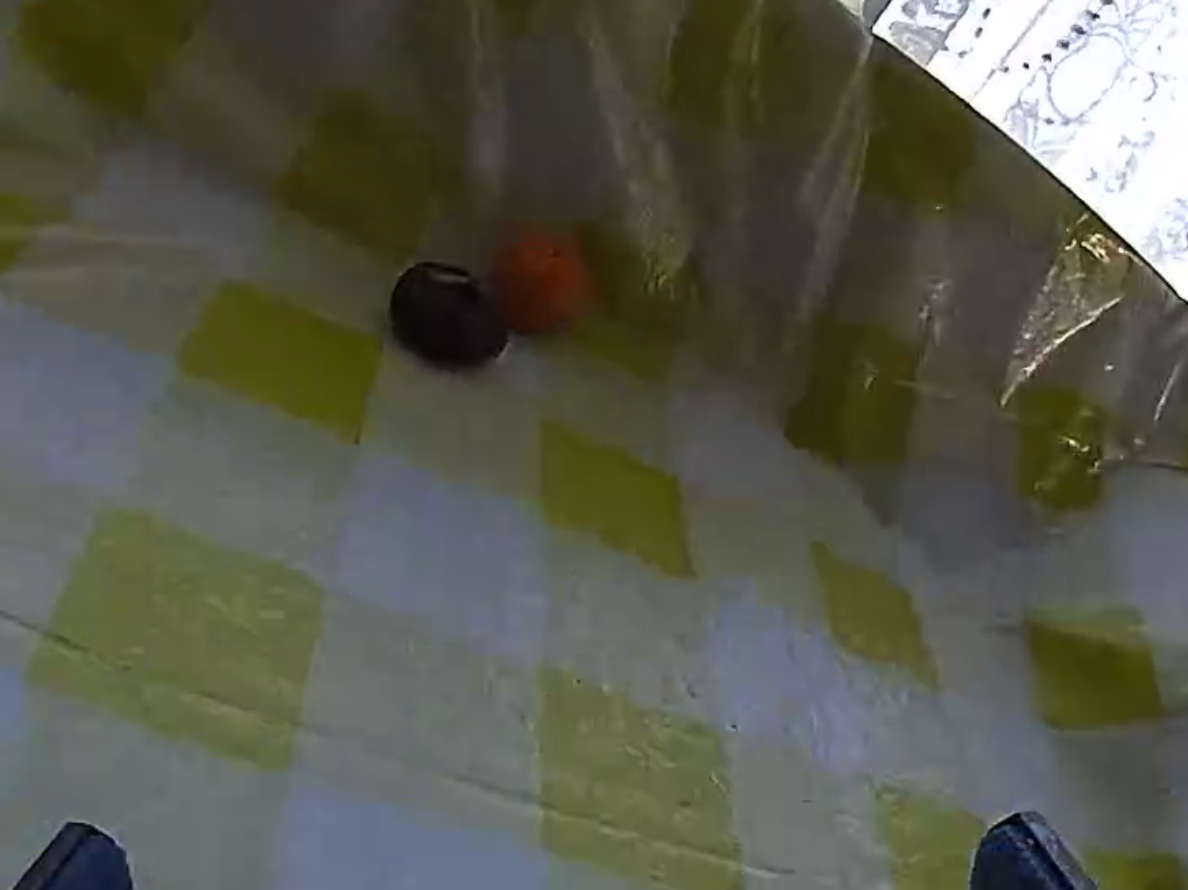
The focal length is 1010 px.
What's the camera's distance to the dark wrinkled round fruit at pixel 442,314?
32.4 cm

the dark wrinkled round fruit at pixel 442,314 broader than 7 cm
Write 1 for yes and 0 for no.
0

